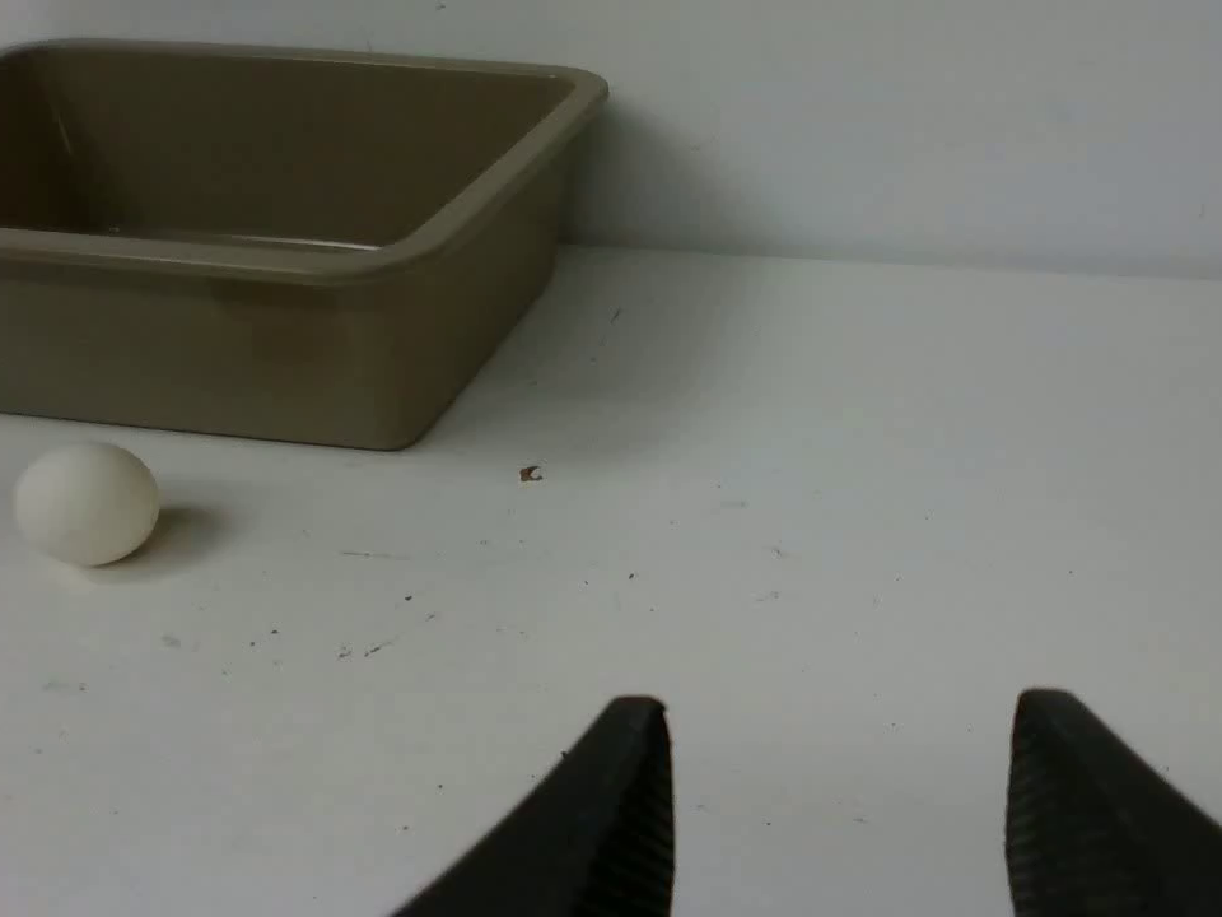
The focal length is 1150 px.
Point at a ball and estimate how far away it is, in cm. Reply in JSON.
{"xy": [87, 503], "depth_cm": 35.7}
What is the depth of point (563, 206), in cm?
61.2
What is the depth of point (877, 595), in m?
0.371
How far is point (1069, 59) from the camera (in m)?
0.537
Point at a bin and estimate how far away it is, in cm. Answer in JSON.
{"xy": [388, 254], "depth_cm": 37.7}
